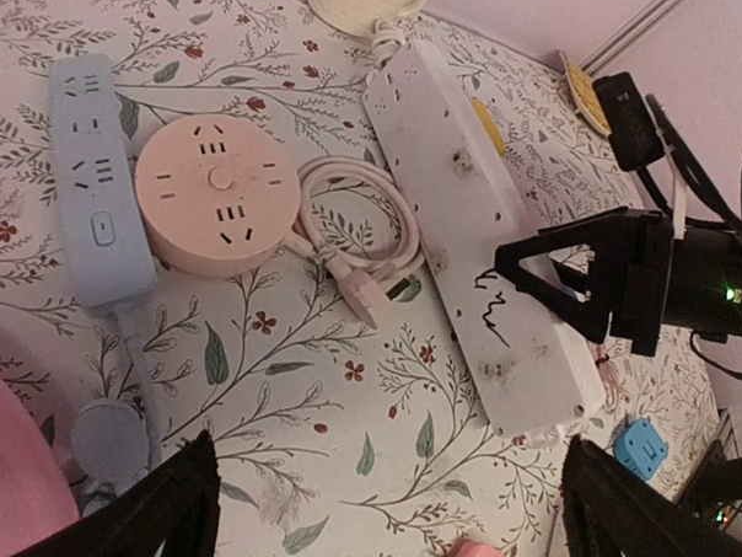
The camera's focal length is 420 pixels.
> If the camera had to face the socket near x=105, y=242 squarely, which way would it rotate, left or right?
left
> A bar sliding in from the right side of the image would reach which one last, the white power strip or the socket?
the socket
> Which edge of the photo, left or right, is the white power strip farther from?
left
